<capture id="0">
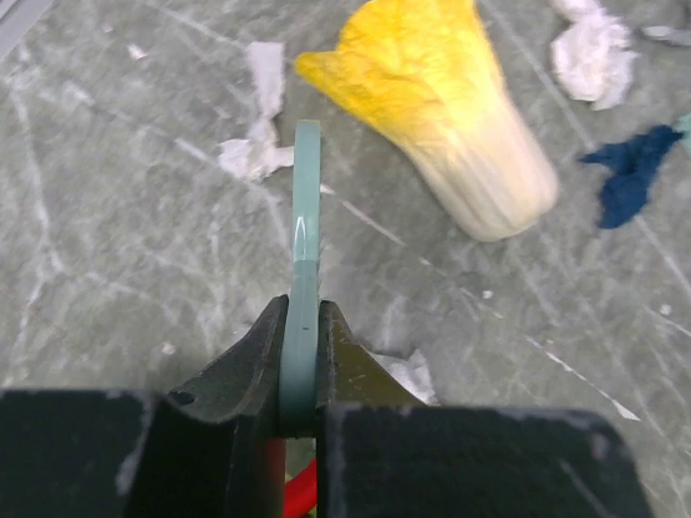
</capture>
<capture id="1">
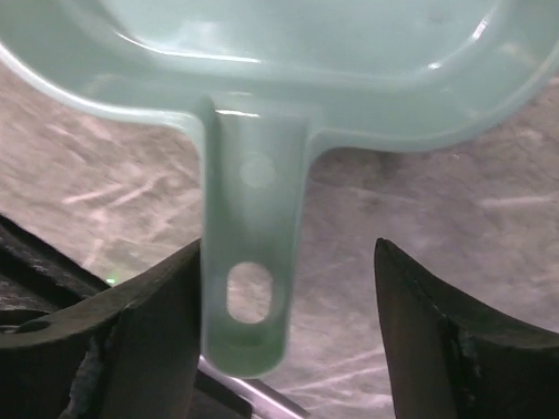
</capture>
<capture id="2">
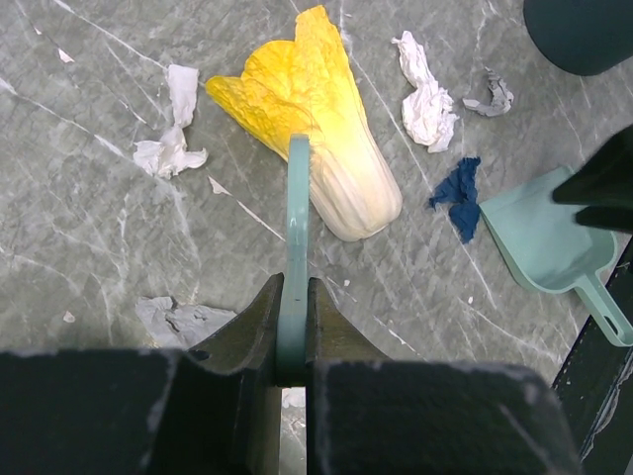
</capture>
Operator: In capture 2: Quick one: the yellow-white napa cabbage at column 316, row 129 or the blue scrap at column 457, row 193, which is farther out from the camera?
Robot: the blue scrap
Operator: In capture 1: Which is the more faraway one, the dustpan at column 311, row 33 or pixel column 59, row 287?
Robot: pixel column 59, row 287
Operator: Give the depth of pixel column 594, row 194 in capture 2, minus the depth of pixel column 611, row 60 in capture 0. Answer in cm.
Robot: -7.6 cm
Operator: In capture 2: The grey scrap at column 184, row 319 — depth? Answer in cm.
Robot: 35.6 cm
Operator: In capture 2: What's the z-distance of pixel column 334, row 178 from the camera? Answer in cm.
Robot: 34.3 cm
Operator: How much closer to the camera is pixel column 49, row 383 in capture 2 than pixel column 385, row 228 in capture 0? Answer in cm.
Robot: 36.4 cm
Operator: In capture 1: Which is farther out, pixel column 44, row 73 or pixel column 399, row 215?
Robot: pixel column 399, row 215
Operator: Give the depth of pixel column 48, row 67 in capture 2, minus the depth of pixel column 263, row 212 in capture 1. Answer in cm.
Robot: 25.7 cm
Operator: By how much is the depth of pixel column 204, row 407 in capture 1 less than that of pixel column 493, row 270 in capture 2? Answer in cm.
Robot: 21.3 cm
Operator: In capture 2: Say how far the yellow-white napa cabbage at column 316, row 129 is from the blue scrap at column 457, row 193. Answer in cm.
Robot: 19.4 cm
